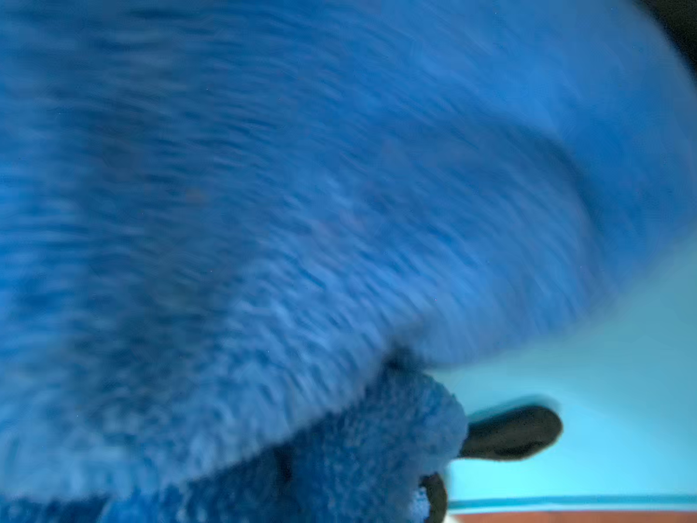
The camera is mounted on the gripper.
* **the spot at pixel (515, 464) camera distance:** 14.6 cm
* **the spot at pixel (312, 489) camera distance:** 6.1 cm
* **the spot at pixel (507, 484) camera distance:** 15.3 cm
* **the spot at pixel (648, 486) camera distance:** 12.2 cm
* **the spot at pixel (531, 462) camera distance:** 14.2 cm
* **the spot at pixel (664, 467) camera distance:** 11.6 cm
